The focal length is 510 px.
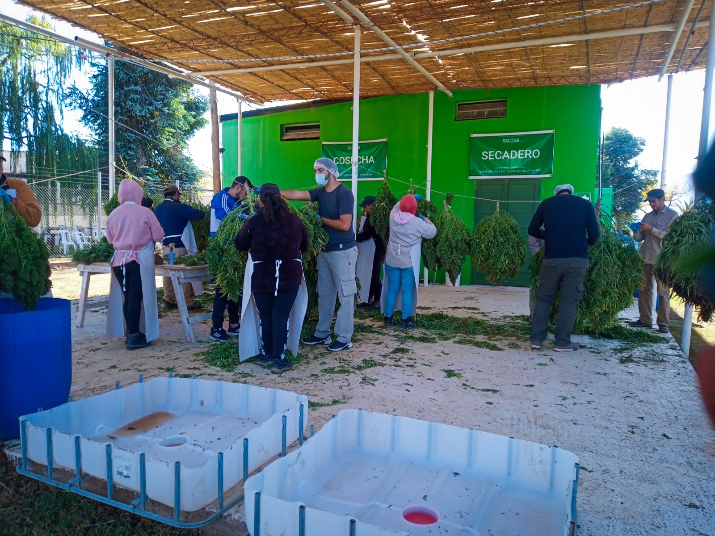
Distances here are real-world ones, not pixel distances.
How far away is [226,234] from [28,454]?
2.99 m

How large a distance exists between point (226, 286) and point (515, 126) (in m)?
8.03

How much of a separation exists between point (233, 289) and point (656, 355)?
4.83 metres

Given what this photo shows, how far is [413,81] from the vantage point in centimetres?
1090

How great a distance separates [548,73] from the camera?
10.1 m

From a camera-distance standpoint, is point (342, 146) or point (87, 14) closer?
point (87, 14)

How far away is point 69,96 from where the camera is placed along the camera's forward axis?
822 inches

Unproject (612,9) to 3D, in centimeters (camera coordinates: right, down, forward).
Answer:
(336, -341, 672)

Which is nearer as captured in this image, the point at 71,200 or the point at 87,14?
the point at 87,14

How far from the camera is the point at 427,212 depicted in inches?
312

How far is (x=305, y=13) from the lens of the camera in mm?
7613

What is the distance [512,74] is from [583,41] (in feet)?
6.46

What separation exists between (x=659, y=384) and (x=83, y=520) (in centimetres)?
480

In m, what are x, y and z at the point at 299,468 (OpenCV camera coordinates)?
(-0.30, 1.04, 2.65)

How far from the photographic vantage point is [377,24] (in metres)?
7.99

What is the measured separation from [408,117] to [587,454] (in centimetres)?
982

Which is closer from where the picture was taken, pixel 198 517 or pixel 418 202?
pixel 198 517

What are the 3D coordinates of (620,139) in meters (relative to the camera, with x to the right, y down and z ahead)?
(16.59, -8.12, 32.22)

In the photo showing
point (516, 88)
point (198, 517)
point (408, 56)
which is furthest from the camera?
point (516, 88)

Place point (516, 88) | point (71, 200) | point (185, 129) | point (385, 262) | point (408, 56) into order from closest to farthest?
1. point (385, 262)
2. point (408, 56)
3. point (516, 88)
4. point (71, 200)
5. point (185, 129)

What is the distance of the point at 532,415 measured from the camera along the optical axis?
3990 mm

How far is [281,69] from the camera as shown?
10367 mm

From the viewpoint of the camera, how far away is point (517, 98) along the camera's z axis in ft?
36.0
